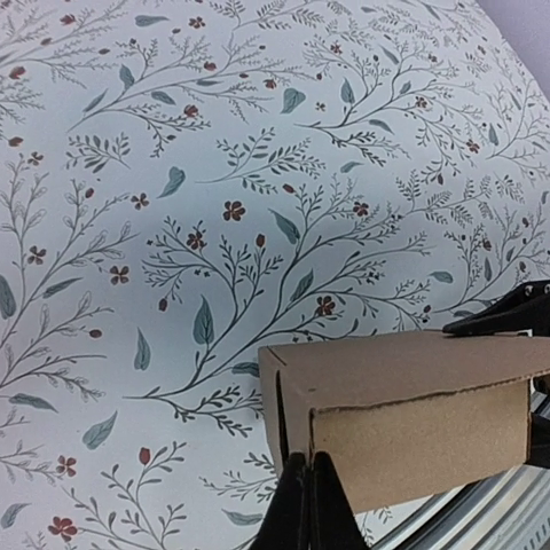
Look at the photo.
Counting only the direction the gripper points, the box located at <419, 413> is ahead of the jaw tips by 3.7 centimetres.
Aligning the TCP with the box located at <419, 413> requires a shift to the right.
